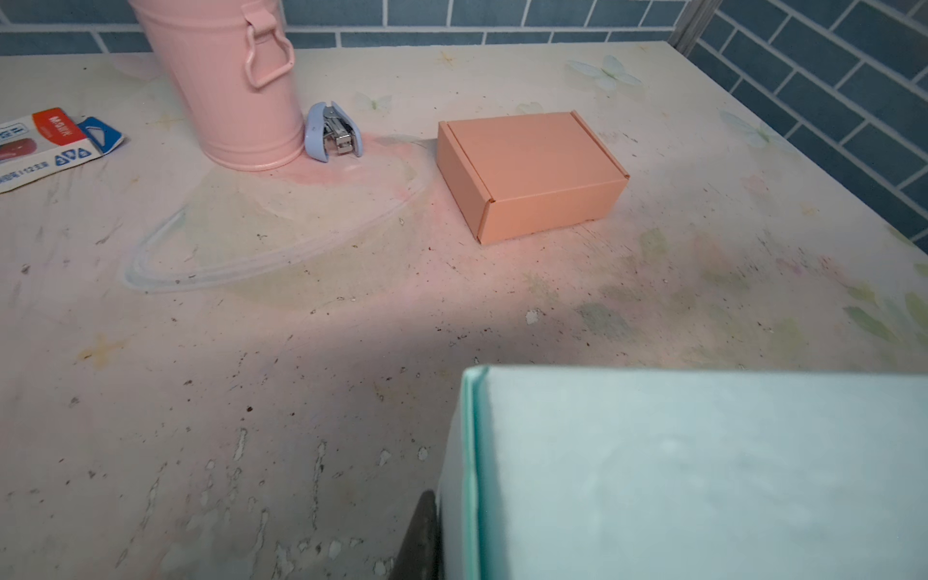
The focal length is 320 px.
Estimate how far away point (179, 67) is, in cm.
22.4
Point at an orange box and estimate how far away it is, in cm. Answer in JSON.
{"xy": [533, 176], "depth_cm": 28.0}
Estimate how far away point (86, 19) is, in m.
0.33
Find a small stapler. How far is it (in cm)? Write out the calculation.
Position in the image: (330, 125)
Endpoints: (304, 135), (357, 126)
Span in pixels = √((357 - 304)² + (135 - 126)²) = 54 px
Actual span ≈ 4.7 cm
Distance from the camera = focal length × actual span / span in pixels = 320 × 4.7 / 54 = 27.9 cm
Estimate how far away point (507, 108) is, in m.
0.41
